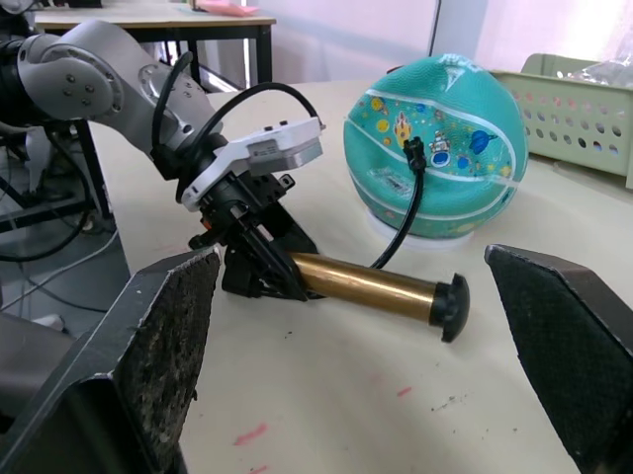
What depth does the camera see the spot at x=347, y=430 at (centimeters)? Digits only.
23.2
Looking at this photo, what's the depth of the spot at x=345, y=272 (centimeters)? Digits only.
28.3
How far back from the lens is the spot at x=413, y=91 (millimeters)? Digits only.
369
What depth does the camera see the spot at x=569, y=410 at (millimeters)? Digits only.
71
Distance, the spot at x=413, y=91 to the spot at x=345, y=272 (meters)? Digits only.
0.199
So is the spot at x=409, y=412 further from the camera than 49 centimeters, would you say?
no
